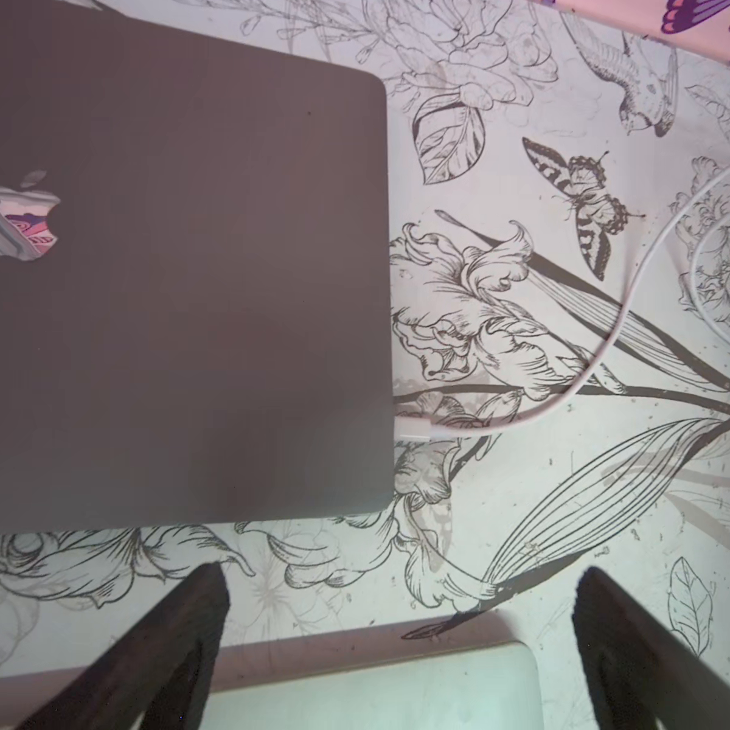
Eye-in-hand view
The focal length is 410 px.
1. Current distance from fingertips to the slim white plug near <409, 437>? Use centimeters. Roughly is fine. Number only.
10
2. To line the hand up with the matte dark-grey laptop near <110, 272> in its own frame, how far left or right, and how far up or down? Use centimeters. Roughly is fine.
12 to the left / 4 up
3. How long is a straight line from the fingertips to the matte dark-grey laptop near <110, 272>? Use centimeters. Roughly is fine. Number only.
16
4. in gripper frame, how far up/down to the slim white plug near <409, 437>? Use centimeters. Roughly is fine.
3 down
